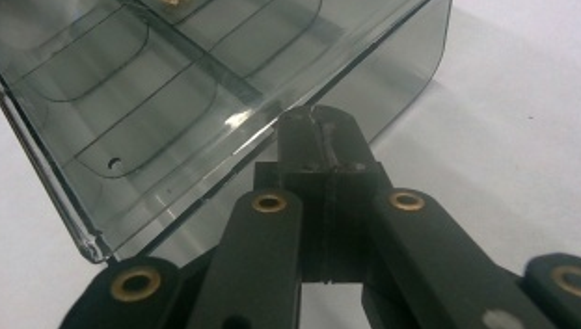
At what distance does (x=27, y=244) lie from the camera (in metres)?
0.155

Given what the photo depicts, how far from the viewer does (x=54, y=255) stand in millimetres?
149

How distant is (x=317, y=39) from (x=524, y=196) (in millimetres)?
99

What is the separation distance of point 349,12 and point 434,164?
0.074m

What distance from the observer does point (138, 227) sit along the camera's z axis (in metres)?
0.096

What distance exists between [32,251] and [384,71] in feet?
0.470

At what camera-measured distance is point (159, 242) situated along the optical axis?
0.093 metres

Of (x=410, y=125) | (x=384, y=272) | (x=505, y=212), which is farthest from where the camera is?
(x=410, y=125)

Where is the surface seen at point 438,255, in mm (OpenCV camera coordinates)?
(21, 13, 59)

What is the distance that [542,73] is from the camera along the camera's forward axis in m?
0.144

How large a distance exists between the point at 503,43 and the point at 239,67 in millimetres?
104

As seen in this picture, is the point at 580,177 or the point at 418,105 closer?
the point at 580,177

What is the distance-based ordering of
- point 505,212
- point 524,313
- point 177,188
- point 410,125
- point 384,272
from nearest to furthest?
point 524,313 → point 384,272 → point 177,188 → point 505,212 → point 410,125

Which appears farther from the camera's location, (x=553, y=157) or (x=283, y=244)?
(x=553, y=157)

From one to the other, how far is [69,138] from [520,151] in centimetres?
17.5

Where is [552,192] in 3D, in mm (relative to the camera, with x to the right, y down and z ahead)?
(79, 8, 123)

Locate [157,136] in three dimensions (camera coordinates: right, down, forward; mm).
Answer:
(-54, -11, 164)

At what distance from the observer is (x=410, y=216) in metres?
0.069

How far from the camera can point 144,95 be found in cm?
17.8

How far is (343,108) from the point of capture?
11.5cm

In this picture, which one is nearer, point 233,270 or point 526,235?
point 233,270

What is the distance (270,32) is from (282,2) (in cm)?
1.3

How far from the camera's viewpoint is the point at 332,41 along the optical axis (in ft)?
0.556
